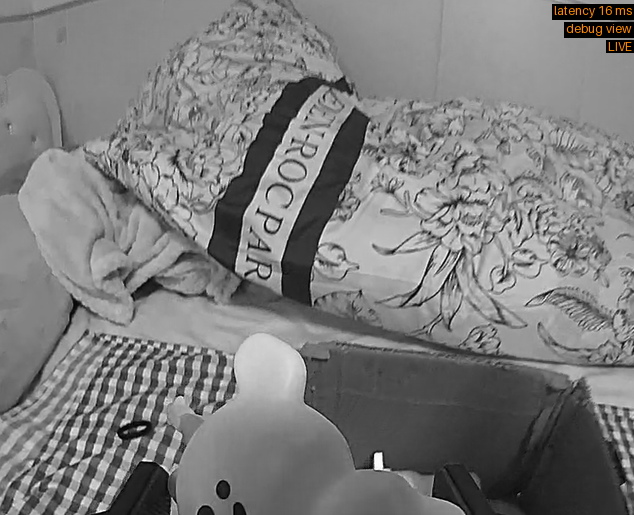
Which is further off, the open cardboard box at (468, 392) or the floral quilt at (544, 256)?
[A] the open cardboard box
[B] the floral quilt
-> [B]
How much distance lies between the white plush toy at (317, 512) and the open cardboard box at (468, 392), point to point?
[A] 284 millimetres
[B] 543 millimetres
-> [A]
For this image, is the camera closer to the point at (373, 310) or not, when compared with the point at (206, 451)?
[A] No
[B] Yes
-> [A]
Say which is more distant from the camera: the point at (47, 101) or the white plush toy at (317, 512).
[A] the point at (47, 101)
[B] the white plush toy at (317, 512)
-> [A]
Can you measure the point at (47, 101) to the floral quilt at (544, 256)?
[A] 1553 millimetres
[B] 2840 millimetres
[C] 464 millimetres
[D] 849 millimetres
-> [A]
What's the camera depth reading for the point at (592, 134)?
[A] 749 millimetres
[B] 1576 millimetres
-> [A]
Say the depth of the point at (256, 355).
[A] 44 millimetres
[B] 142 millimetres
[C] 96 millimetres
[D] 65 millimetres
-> [C]
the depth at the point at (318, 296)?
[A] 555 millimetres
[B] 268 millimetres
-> [A]
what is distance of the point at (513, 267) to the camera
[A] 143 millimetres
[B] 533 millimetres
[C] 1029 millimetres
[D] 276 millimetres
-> [B]
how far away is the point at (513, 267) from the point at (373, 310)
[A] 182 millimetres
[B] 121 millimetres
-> [A]
